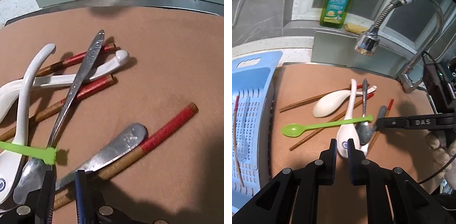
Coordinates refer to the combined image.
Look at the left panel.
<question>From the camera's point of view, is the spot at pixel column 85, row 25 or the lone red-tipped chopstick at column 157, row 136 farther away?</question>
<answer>My answer is the spot at pixel column 85, row 25.</answer>
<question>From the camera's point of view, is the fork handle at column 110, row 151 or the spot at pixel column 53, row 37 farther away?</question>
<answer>My answer is the spot at pixel column 53, row 37.</answer>
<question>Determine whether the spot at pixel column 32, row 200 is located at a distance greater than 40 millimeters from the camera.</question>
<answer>yes</answer>
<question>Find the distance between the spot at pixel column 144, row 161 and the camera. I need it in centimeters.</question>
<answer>It's roughly 11.9 centimeters from the lens.</answer>
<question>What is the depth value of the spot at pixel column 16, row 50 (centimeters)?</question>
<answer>Roughly 20.0 centimeters.</answer>
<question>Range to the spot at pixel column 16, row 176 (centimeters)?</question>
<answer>Maybe 13.5 centimeters.</answer>
